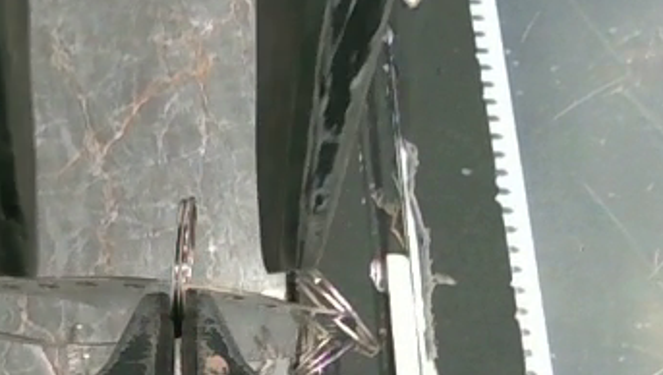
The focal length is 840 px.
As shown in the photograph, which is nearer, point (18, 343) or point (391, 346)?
point (18, 343)

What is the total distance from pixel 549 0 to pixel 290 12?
46.2 cm

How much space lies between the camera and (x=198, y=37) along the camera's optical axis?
470mm

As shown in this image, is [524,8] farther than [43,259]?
Yes

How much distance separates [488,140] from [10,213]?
16.07 inches

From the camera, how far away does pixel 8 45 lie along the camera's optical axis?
0.084m

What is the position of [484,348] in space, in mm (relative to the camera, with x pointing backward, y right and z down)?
(-435, 74, 81)

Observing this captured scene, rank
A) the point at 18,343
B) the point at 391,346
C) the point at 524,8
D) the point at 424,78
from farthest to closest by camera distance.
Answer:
the point at 524,8
the point at 424,78
the point at 391,346
the point at 18,343

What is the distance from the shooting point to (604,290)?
461 mm

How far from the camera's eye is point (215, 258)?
424 mm

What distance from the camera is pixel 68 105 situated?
43.7 centimetres

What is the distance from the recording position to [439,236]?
1.486ft

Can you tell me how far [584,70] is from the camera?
1.681 ft

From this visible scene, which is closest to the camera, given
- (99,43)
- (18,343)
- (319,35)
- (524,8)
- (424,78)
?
(319,35)

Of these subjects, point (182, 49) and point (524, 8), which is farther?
point (524, 8)

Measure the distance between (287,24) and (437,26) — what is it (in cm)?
41.9

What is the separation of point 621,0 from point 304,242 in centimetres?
48.2

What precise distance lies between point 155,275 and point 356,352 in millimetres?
107

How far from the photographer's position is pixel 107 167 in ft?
1.408

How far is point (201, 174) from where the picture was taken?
1.441ft

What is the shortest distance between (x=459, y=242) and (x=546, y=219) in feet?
0.168

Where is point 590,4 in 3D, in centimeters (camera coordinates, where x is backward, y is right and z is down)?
(-53.2, 15.0, -10.8)

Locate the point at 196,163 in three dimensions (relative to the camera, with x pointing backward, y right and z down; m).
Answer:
(-0.441, -0.073, -0.013)
